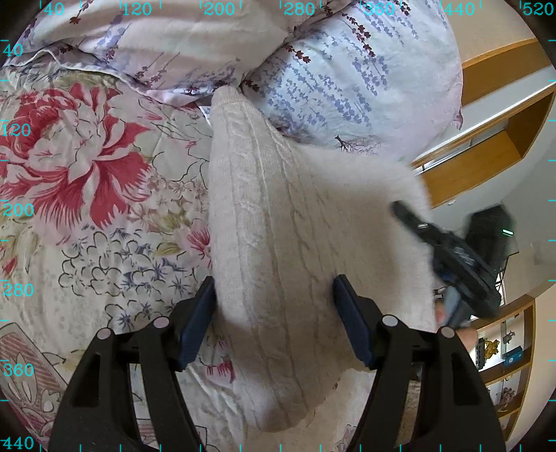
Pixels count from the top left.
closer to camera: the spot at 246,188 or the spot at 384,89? The spot at 246,188 is closest.
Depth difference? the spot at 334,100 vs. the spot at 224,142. Approximately 10.6 centimetres.
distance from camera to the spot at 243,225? Depth: 10.4 centimetres.
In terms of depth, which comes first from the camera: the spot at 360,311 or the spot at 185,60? the spot at 360,311
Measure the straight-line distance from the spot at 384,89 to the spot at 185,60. Roughly 24.6 centimetres.
